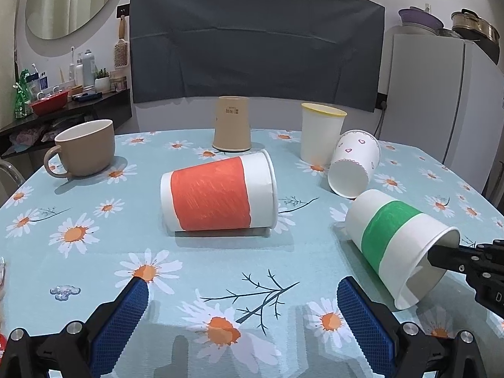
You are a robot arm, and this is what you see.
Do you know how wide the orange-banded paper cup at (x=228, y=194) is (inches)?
2.2 in.
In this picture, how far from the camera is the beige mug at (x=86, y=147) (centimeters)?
26.6 cm.
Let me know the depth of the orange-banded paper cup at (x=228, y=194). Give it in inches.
7.0 in.
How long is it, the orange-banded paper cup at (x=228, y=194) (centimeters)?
9.1 cm.
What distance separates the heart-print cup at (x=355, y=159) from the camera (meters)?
0.248 m.
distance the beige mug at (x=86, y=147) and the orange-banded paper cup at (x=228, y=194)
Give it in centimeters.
23.7 cm.
